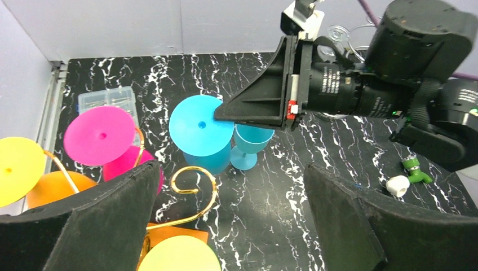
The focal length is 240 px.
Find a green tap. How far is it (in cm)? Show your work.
Location: (419, 176)
Endpoints: (405, 158), (421, 180)
Apparent size = √((421 − 405)² + (180 − 158)²) = 27 px
True size ≈ 7.2 cm
Distance = focal length × true size / apparent size = 240 × 7.2 / 27 = 64.0 cm
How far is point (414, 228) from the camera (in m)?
0.06
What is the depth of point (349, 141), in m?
0.72
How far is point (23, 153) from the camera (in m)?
0.25
